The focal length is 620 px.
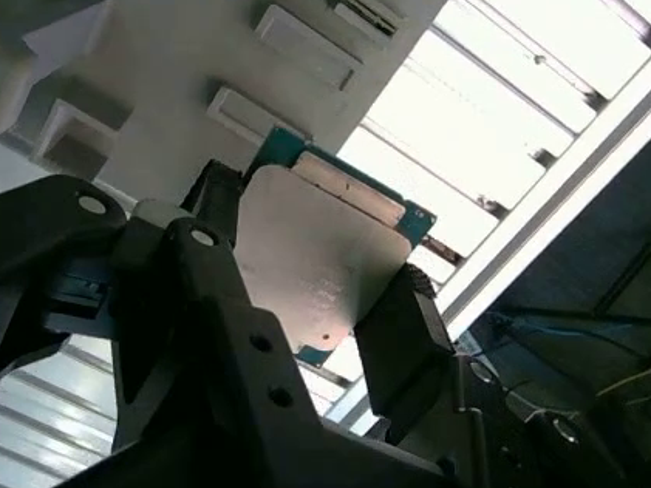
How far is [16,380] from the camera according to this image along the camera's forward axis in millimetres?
412

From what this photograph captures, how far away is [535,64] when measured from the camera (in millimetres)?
346

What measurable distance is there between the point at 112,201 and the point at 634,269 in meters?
1.410

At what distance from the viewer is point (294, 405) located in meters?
0.079

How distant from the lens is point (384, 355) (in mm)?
144

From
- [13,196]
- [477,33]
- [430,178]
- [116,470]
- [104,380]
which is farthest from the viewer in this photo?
[104,380]

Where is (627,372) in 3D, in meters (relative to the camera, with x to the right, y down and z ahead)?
(0.695, 0.301, 1.462)

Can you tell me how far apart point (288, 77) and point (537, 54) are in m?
0.135

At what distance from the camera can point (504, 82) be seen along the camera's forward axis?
1.144 ft

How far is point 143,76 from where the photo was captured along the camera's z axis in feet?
1.053

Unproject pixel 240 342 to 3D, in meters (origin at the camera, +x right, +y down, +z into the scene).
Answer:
(-0.012, 0.014, 0.084)

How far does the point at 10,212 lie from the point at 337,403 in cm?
37.6

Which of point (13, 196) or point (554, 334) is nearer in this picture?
point (13, 196)

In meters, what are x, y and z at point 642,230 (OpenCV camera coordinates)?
(0.655, -0.026, 1.329)

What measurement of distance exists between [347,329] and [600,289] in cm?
136.1

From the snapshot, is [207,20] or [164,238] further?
[207,20]

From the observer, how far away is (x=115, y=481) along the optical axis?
0.066m

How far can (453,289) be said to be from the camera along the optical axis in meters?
0.405

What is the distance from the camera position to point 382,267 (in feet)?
0.498

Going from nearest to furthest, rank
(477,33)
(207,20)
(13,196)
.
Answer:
(13,196)
(207,20)
(477,33)

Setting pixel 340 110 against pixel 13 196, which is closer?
pixel 13 196

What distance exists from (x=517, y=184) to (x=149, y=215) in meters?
0.297

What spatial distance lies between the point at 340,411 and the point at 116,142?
0.246m
